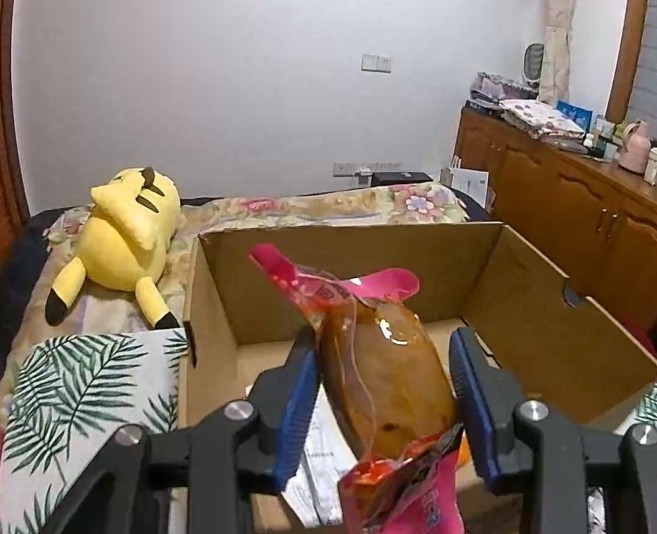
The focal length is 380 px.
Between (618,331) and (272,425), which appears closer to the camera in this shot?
(272,425)

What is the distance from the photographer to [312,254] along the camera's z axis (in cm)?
33.8

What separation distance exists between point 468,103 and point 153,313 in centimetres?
203.8

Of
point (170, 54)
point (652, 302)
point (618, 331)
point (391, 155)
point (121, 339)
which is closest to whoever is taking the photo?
point (618, 331)

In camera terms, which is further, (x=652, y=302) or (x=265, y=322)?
(x=652, y=302)

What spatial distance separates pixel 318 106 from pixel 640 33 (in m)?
1.752

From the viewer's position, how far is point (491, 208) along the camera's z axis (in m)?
1.933

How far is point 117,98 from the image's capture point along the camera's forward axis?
1.529m

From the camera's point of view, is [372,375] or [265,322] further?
[265,322]

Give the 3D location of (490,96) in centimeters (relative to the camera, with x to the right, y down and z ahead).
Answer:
(87.1, -93.8, 181.2)

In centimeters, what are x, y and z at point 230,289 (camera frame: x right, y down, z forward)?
(-8.9, 2.0, 33.7)

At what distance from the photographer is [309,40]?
1.634 m

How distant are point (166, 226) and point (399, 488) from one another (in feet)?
3.173

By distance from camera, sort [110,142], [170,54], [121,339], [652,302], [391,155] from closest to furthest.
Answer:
[121,339]
[652,302]
[170,54]
[110,142]
[391,155]

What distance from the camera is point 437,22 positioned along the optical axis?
1706 millimetres

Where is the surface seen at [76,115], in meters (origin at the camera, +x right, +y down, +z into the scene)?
(-1.302, -0.707, 1.497)

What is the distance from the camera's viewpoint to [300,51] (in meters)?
1.658

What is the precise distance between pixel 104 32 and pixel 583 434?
202.8 centimetres

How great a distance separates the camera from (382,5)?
5.248 feet

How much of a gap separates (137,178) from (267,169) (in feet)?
3.850

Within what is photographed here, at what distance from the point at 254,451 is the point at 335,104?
2.000 m

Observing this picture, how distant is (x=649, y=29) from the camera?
3.546 ft

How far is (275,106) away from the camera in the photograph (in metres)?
1.796
